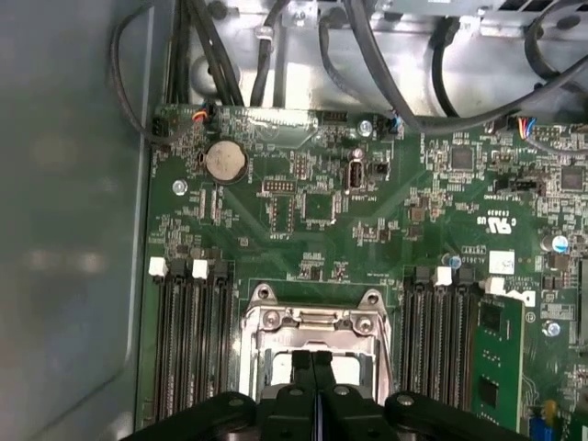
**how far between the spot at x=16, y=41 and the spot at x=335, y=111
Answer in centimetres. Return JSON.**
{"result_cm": 13.1}

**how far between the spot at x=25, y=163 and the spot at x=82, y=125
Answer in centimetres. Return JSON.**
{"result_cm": 3.4}

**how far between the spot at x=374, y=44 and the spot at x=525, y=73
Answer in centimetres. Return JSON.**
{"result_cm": 12.6}

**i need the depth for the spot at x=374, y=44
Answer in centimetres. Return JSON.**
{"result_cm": 13.2}

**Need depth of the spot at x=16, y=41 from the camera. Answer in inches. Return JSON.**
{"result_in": 3.8}

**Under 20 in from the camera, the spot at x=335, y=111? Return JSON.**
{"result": true}

